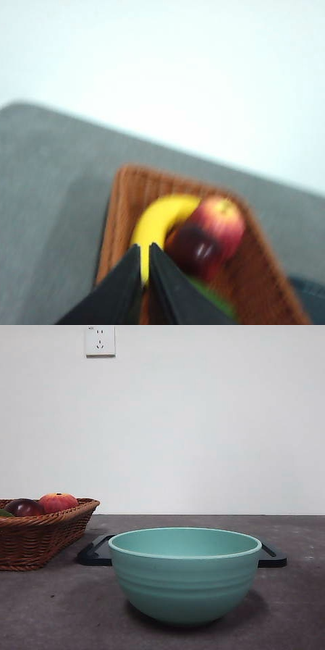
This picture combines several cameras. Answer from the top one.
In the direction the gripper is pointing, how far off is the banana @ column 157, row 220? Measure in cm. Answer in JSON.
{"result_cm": 23.6}

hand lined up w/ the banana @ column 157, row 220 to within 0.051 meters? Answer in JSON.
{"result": false}

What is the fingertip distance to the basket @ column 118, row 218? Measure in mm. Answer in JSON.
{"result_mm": 225}

